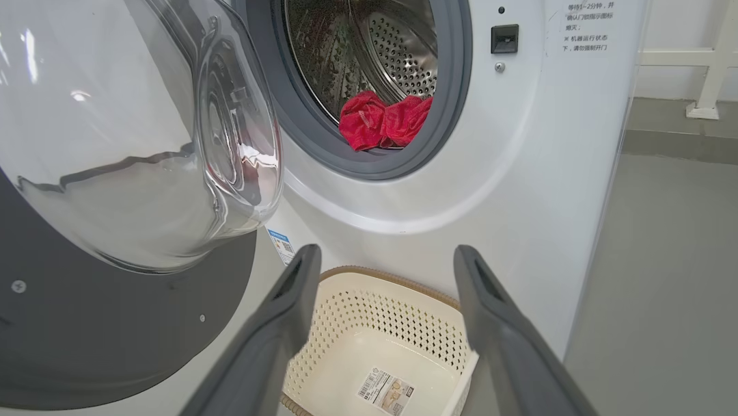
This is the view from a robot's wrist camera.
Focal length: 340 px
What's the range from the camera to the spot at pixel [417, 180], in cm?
44.1
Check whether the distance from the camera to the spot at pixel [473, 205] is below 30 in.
Yes
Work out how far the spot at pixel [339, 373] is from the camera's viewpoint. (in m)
0.575
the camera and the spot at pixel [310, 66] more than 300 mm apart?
Yes
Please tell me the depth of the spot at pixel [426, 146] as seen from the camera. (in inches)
15.7
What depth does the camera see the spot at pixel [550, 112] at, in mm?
284
